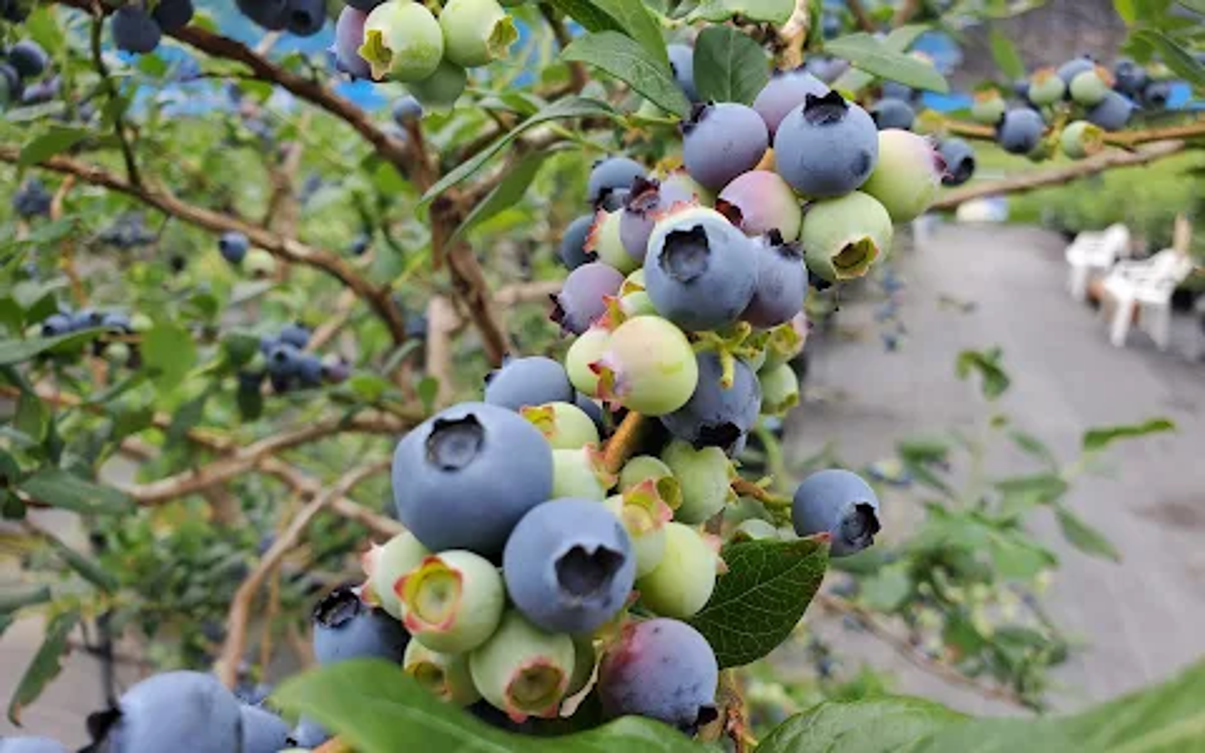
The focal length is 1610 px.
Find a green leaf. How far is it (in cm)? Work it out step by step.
Location: (513, 134)
Edges: (420, 202), (598, 101)
Size in pixels = sqrt((598 - 420)**2 + (202 - 101)**2) = 205 px
Actual size ~ 3.2 cm
Depth = focal length * actual size / size in pixels = 1610 * 3.2 / 205 = 25.1 cm
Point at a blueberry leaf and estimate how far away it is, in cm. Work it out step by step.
Location: (761, 598)
Edges: (714, 648), (812, 540)
Size in pixels = sqrt((812 - 714)**2 + (648 - 540)**2) = 146 px
Actual size ~ 1.8 cm
Depth = focal length * actual size / size in pixels = 1610 * 1.8 / 146 = 19.8 cm
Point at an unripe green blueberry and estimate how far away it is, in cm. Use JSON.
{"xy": [523, 668], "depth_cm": 16.9}
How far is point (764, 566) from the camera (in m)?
0.197
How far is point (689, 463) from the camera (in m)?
0.197
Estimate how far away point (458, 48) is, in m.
0.235
